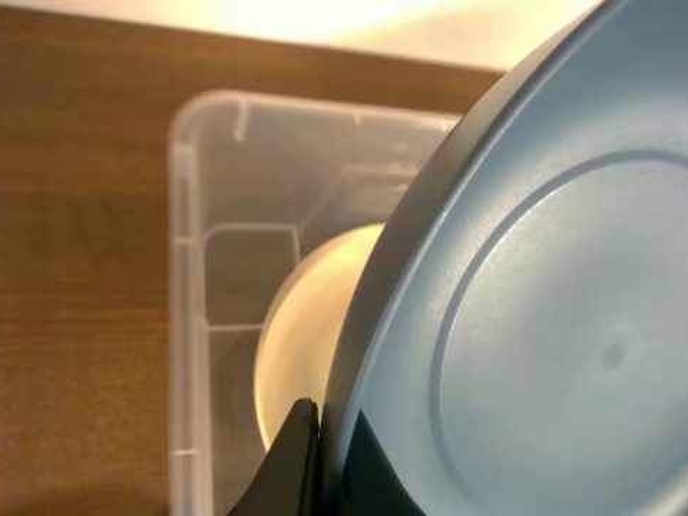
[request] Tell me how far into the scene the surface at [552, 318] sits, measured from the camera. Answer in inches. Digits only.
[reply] 4.3
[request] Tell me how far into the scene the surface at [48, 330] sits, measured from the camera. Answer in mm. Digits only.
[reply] 281
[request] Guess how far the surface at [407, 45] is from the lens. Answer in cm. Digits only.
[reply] 43.0
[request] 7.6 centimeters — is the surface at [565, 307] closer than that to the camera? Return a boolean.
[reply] False
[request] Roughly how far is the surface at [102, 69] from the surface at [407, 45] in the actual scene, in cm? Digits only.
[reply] 26.1
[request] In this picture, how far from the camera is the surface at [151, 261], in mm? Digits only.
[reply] 314
